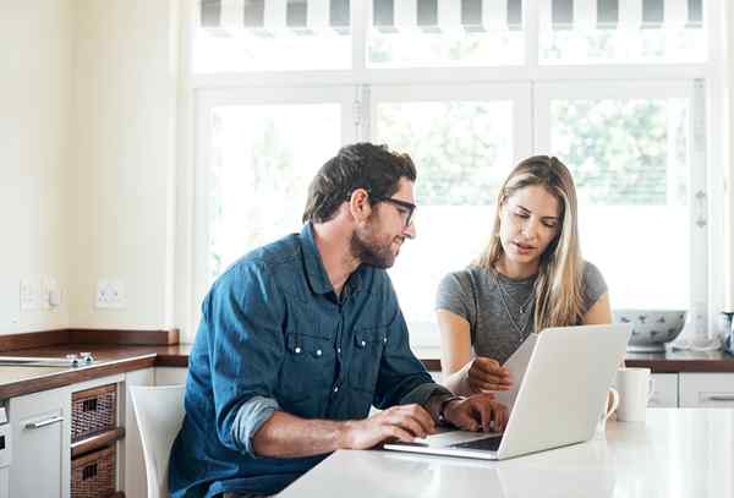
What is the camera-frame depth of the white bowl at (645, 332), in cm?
338.1
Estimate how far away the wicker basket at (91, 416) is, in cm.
294.5
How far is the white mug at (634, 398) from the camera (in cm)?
194.8
